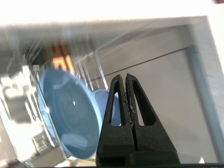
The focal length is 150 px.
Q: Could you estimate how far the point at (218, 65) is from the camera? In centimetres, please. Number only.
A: 27.7
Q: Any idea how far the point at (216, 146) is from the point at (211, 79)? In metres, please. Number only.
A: 0.160
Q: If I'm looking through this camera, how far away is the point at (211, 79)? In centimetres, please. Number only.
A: 29.4
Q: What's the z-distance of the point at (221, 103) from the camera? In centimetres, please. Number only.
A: 29.1
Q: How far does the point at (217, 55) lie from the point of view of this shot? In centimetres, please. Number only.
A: 27.2
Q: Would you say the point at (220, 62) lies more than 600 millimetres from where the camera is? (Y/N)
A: N
